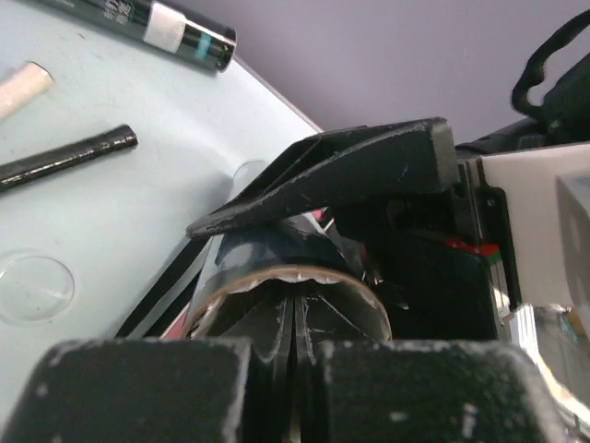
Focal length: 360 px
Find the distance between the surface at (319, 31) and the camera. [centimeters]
I'd estimate 61.3 cm.
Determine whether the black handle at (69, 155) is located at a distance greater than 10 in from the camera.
Yes
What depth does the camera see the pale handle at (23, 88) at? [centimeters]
About 36.8 cm.
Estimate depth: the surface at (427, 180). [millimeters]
Roughly 120 mm.
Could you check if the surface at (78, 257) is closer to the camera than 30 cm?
No
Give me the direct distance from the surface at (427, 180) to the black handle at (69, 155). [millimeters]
I get 376 mm.
